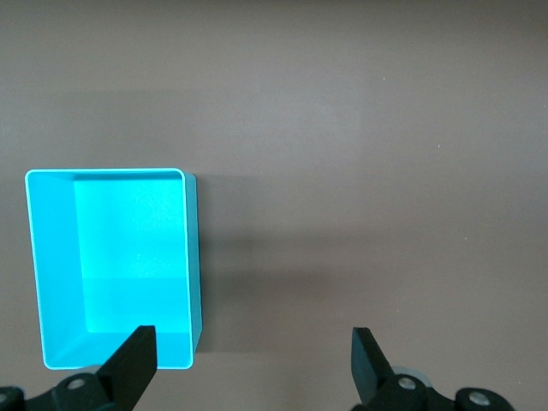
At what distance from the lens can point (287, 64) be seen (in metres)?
0.571

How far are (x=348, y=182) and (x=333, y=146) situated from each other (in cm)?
7.0

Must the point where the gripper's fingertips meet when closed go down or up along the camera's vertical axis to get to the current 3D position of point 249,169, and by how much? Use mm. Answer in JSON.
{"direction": "up", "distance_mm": 134}

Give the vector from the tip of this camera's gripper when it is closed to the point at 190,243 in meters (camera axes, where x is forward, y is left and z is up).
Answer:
(0.369, 0.128, 0.007)

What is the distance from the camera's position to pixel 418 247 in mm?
609

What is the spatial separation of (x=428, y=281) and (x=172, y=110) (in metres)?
0.561

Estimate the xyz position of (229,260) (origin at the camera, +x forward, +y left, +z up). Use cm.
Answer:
(61.4, 8.8, -9.5)

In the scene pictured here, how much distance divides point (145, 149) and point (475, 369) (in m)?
0.750

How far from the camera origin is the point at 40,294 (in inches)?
20.24

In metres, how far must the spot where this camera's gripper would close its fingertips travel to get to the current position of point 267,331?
0.498

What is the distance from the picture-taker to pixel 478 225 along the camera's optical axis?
0.603 metres

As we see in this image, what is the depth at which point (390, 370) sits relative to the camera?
0.372ft

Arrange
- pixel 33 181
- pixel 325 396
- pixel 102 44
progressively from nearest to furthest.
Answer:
pixel 33 181
pixel 102 44
pixel 325 396

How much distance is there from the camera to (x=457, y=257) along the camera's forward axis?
611 mm

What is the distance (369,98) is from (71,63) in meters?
0.523

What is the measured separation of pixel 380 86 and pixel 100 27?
0.493 m

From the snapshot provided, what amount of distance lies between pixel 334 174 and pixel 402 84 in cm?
19.3

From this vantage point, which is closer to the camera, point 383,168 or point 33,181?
point 33,181

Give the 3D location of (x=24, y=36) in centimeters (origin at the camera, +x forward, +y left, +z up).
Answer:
(56.8, 43.4, 29.8)

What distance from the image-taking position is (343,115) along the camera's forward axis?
58.1 centimetres

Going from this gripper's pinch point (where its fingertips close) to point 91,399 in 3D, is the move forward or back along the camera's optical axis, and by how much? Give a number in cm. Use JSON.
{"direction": "back", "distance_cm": 6.7}

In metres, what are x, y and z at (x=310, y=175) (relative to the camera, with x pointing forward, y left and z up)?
(0.594, -0.060, 0.061)

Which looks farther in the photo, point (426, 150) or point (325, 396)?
point (325, 396)

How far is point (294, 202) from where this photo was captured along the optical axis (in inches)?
23.64

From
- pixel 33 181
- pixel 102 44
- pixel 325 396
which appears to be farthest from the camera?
pixel 325 396

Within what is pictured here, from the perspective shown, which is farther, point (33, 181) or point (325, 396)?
point (325, 396)

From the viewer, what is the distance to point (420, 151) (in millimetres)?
587
